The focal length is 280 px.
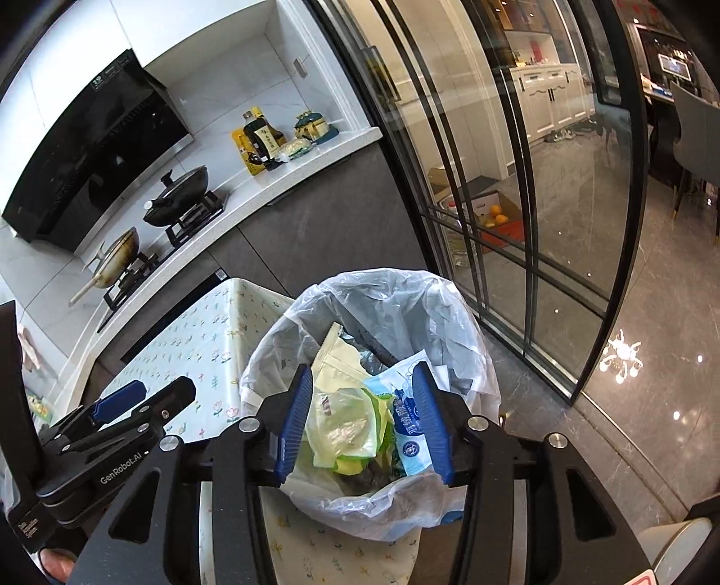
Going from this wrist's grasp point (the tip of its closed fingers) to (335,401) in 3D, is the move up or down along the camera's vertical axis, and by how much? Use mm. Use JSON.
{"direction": "down", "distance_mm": 52}

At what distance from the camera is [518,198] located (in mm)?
510

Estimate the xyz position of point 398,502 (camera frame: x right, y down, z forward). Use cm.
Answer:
(2.5, 13.5, 15.3)

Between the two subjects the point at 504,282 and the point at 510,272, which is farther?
the point at 504,282

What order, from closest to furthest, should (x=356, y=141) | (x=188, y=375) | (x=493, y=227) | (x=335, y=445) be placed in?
1. (x=335, y=445)
2. (x=188, y=375)
3. (x=493, y=227)
4. (x=356, y=141)

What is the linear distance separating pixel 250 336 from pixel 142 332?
2.272 ft

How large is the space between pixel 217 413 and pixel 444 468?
0.284 metres

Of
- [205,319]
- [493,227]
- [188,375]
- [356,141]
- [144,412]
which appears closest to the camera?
[144,412]

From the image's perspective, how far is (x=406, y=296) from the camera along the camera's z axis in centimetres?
28.6

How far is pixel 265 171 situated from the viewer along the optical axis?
3.345 feet

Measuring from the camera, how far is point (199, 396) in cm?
30.3

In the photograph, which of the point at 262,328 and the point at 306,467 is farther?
the point at 262,328

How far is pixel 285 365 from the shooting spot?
325 millimetres

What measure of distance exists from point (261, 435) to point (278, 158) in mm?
1031

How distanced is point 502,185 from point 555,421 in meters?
0.730

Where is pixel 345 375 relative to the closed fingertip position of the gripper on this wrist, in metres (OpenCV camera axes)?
(-0.021, 0.053, 0.208)

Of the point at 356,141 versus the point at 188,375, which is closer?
the point at 188,375

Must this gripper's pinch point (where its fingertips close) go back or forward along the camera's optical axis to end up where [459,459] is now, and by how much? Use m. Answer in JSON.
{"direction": "back", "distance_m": 0.064}

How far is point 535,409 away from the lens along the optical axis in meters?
0.743

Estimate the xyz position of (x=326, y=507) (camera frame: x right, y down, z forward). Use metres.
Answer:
(-0.025, 0.146, 0.159)

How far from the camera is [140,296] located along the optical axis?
68.9 centimetres

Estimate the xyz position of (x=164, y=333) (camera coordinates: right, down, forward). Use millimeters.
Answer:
(-447, 69, 515)

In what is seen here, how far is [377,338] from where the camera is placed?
0.372 meters

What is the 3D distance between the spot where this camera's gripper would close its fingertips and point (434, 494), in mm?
124

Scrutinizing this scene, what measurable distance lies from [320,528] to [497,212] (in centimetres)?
71.6

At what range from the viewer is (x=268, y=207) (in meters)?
0.756

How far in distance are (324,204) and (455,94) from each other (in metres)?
0.506
